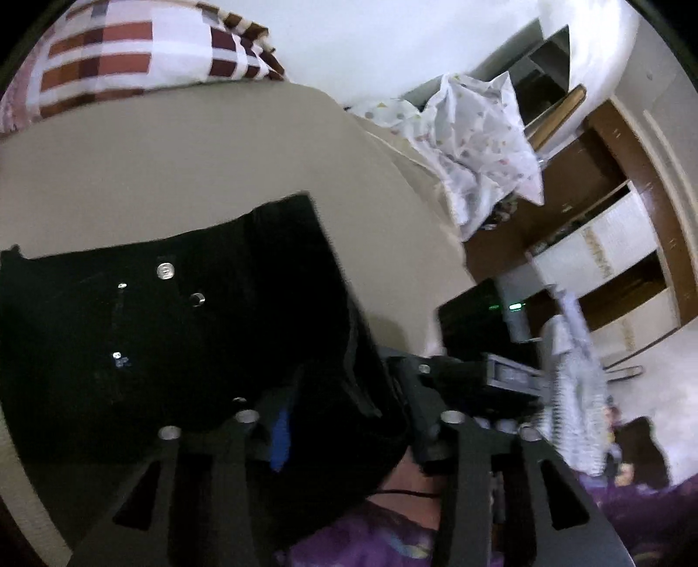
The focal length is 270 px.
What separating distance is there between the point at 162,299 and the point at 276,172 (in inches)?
8.47

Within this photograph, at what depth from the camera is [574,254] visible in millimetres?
2665

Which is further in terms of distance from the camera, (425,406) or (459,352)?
(459,352)

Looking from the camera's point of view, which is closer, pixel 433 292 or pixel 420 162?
pixel 433 292

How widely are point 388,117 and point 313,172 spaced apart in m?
0.595

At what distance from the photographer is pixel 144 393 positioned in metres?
0.105

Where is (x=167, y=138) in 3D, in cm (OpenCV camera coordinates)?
(-20.5, -17.5, 21.2)

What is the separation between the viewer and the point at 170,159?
8.12 inches

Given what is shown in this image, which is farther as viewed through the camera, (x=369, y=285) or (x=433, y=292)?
(x=433, y=292)

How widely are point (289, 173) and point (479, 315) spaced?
0.259 m

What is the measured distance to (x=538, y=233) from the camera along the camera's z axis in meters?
3.035

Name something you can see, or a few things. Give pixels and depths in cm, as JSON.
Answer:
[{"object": "black pants", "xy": [183, 332], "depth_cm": 13.0}, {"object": "beige bed cover", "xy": [183, 157], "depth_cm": 21.7}, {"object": "white patterned cloth", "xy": [484, 144], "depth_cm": 77.1}]

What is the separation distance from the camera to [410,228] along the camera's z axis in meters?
0.394

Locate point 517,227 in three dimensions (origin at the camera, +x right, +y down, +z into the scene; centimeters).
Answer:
(234.1, -94.5, 317.4)

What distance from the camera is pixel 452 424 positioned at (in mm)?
77

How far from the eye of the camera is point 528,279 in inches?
111.90

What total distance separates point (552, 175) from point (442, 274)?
376.1 centimetres

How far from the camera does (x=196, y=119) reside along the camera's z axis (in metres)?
0.247
